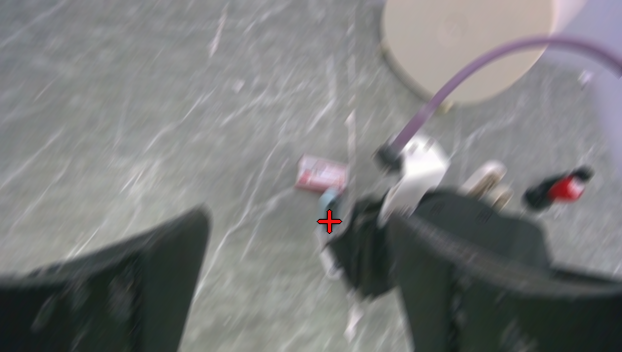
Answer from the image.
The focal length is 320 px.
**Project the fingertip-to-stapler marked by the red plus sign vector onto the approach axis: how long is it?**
~0.124 metres

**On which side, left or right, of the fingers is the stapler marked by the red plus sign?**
right

